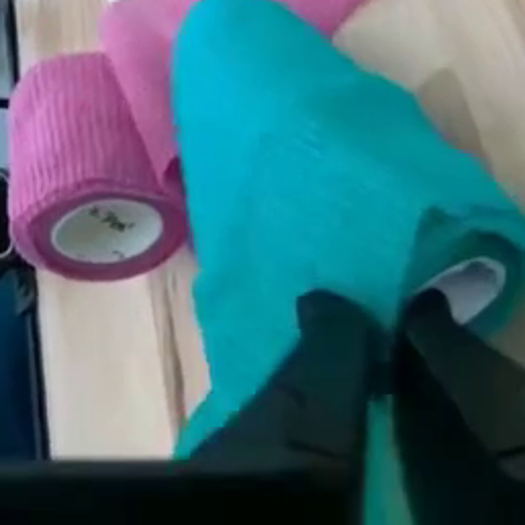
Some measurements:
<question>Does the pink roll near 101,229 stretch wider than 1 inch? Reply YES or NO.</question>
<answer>YES</answer>
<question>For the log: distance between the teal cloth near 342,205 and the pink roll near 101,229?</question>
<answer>3.7 inches</answer>
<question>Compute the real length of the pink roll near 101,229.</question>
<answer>2.4 inches</answer>
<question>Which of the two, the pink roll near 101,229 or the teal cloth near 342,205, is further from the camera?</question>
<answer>the pink roll</answer>
